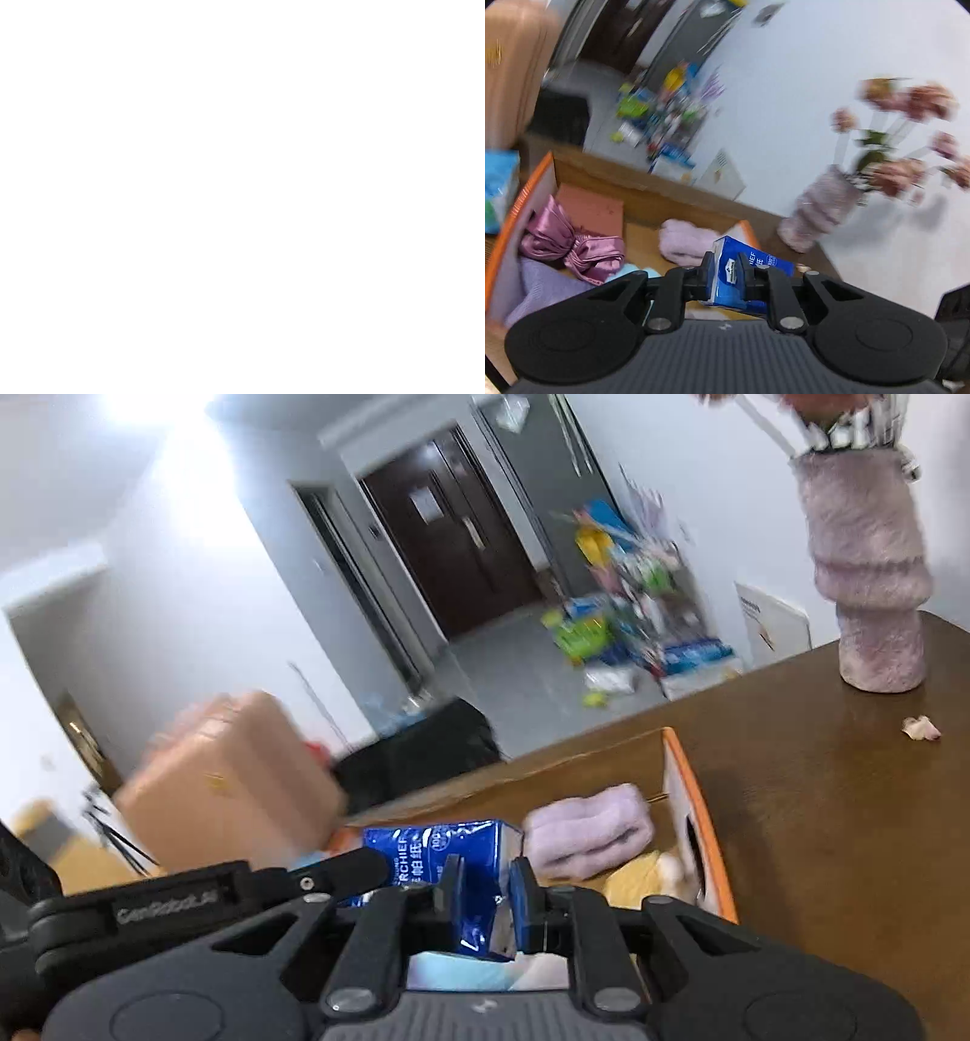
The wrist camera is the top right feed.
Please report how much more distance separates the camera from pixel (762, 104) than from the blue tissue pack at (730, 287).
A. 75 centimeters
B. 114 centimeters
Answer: B. 114 centimeters
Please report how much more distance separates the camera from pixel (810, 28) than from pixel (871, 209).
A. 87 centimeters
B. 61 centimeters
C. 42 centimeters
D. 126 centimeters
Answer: C. 42 centimeters
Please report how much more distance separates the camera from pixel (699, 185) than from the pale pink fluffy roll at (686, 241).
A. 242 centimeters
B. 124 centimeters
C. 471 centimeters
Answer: B. 124 centimeters
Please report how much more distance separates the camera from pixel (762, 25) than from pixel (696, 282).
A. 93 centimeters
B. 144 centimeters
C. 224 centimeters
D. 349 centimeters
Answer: B. 144 centimeters
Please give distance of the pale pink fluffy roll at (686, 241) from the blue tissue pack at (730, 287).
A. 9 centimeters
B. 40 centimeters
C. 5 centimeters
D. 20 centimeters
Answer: D. 20 centimeters
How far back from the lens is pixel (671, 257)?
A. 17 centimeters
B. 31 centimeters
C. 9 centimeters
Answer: B. 31 centimeters
